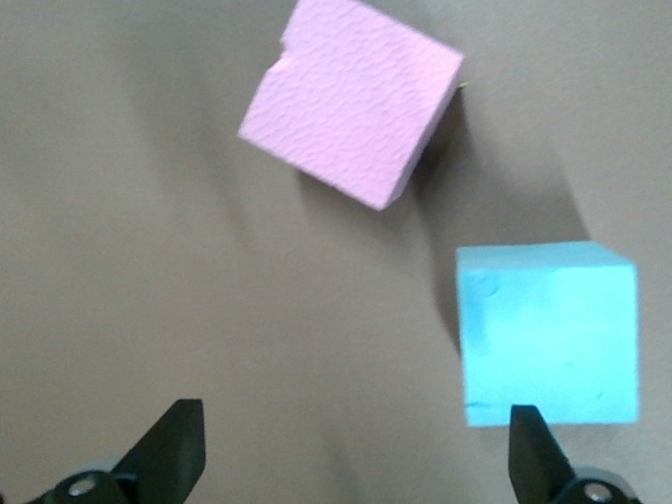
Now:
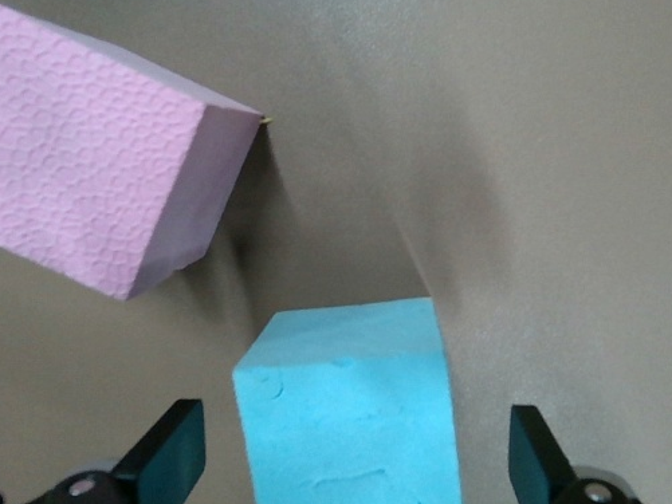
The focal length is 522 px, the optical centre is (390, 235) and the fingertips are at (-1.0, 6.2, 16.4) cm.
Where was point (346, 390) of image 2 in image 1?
[550, 292]
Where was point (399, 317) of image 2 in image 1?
[575, 249]
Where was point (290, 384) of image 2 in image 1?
[504, 284]
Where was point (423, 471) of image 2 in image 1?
[606, 365]
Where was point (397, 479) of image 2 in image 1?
[585, 371]
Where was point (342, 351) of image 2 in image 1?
[544, 263]
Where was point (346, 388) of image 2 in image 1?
[551, 290]
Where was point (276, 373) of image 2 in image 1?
[493, 275]
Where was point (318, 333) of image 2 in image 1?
[511, 256]
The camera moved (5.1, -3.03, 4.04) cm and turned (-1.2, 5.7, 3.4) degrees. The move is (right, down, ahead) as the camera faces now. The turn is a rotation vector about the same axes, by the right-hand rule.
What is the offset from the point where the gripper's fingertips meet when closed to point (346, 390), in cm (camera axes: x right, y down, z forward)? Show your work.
Same point in image 1: (550, 292)
Lens distortion: small
Without the rotation = (550, 292) rotated by (1.2, -5.7, -3.4) degrees = (497, 272)
Parallax in x = 497 - 346 = 151 px
Pixels from centre = 497 - 390 = 107 px
Depth = (focal length * move right - pixels from centre * move ahead) / parallax = (522 * 5.1 - 107 * 4.04) / 151 = (2662.2 - 432.28) / 151 = 2229.92 / 151 = 14.8 cm
Right of the camera = (x - centre x) * depth / focal length = (346 - 390) * 14.8 / 522 = -1.2 cm
Down from the camera = (y - centre y) * depth / focal length = (390 - 235) * 14.8 / 522 = 4.4 cm
Offset = (right, down, depth) - fingertips = (-1.2, 4.4, 14.8) - (-1.0, 6.2, 16.4) = (-0.2, -1.8, -1.6) cm
Would the fingertips close on that exact spot? no
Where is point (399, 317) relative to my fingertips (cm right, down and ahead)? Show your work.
Same point in image 1: (575, 249)
Lens distortion: small
Without the rotation = (575, 249) rotated by (1.2, -5.7, -3.4) degrees = (519, 229)
Parallax in x = 519 - 399 = 120 px
Pixels from centre = 519 - 390 = 129 px
Depth = (focal length * move right - pixels from centre * move ahead) / parallax = (522 * 5.1 - 129 * 4.04) / 120 = (2662.2 - 521.16) / 120 = 2141.04 / 120 = 17.8 cm
Right of the camera = (x - centre x) * depth / focal length = (399 - 390) * 17.8 / 522 = 0.3 cm
Down from the camera = (y - centre y) * depth / focal length = (317 - 235) * 17.8 / 522 = 2.8 cm
Offset = (right, down, depth) - fingertips = (0.3, 2.8, 17.8) - (-1.0, 6.2, 16.4) = (1.3, -3.4, 1.4) cm
Would the fingertips close on that exact spot? no
